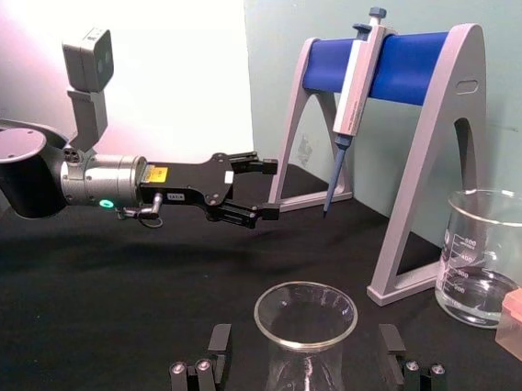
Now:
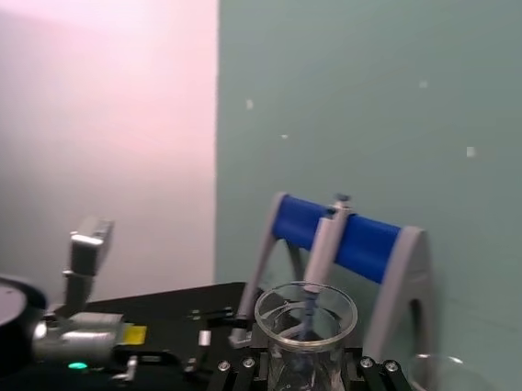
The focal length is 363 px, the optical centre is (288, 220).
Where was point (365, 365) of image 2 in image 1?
on the gripper
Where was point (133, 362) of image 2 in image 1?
[158, 198]
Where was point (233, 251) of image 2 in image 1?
[270, 136]
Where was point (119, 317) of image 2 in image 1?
[140, 156]
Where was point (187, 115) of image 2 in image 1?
out of view
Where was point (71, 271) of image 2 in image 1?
[72, 88]
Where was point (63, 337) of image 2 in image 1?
[87, 173]
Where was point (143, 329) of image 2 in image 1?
[166, 169]
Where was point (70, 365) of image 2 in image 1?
[100, 203]
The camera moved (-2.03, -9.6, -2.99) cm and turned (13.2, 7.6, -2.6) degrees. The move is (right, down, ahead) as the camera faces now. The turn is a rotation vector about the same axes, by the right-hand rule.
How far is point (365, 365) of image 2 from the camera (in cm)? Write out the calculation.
Match in image 1: it moves with the camera, so can't triangulate
Depth by eye ~ 14.1 cm
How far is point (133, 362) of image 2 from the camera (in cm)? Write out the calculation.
Match in image 1: (158, 198)
Lens distortion: small
Corrected for the turn = (158, 198) rotated by (-13.2, -7.6, 2.6) degrees = (98, 276)
Parallax in y = 276 - 362 = -86 px
Pixels from centre = 276 - 220 = 56 px
Depth = (focal length * move down - pixels from centre * move ahead) / parallax = (363 * (-9.6) - 56 * (-2.99)) / (-86) = (-3484.8 - (-167.44)) / (-86) = -3317.36 / (-86) = 38.6 cm
